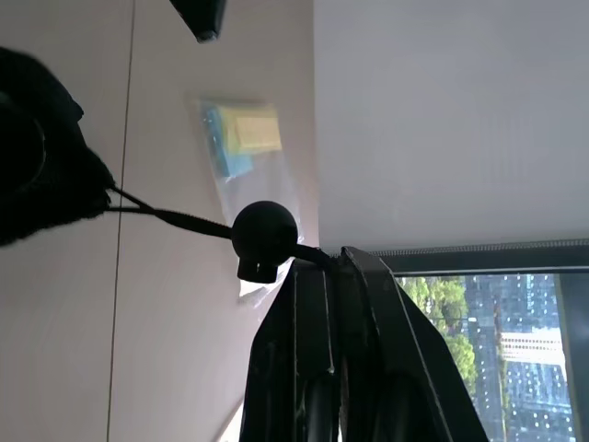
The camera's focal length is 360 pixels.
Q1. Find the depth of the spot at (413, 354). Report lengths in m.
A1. Roughly 0.060 metres

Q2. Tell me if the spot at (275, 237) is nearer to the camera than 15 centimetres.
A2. Yes

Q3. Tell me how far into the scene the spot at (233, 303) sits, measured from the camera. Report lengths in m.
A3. Roughly 0.425 metres

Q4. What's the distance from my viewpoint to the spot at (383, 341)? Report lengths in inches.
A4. Roughly 2.4 inches

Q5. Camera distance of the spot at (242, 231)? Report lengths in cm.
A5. Roughly 9.6 centimetres

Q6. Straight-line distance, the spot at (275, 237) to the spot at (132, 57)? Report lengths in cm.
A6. Roughly 29.5 centimetres

